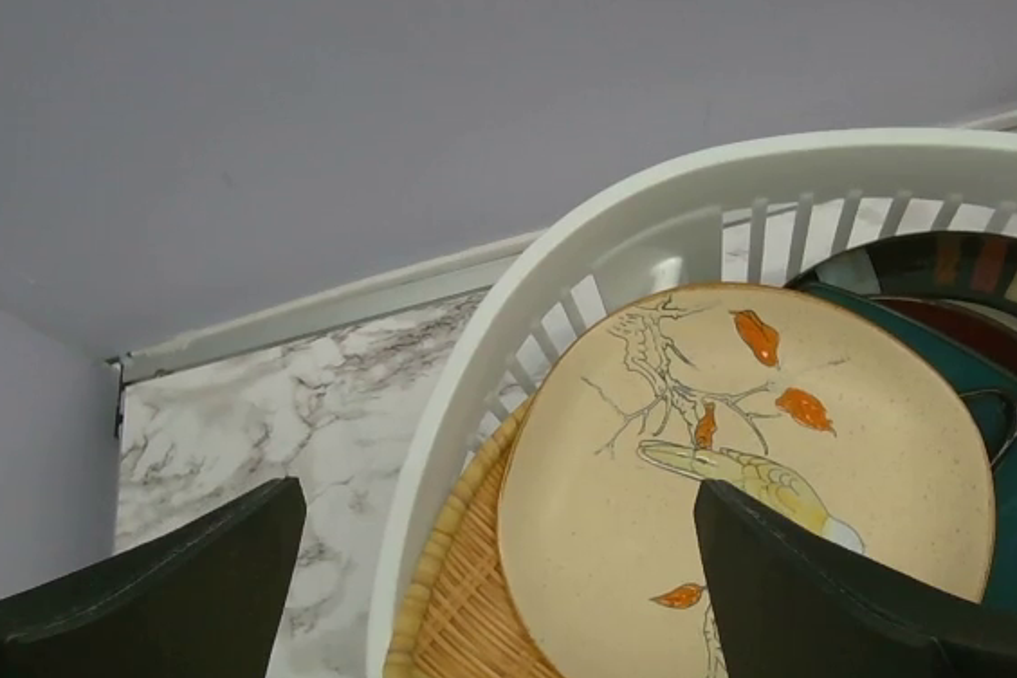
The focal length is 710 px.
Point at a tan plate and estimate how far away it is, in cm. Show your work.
Pixel: (758, 388)
Edge pixels: (534, 637), (925, 366)
Size in the image = sqrt((925 - 534)^2 + (637 - 366)^2) = 476 px
Actual size ≈ 20.0 cm
Depth = focal length * actual size / size in the image = 710 * 20.0 / 476 = 29.8 cm
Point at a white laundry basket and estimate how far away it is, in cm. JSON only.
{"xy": [758, 210], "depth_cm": 34.9}
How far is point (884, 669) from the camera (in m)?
0.073
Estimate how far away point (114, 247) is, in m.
0.475
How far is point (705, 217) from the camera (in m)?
0.354
